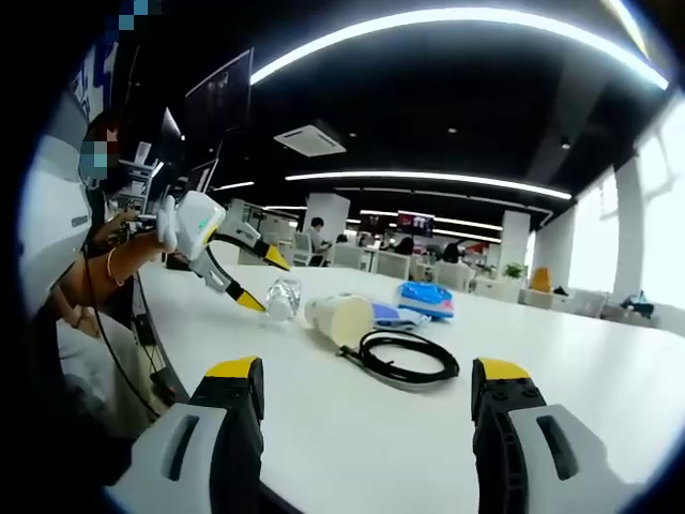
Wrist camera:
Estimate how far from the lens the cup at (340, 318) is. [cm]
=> The depth is 27.7 centimetres.
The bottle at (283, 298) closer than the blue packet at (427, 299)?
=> yep
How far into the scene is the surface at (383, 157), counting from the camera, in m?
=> About 3.861 metres from the camera.
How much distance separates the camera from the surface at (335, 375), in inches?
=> The depth is 8.5 inches.
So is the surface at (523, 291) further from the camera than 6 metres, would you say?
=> nope
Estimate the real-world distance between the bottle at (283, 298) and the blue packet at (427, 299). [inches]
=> Somewhere around 12.6 inches.
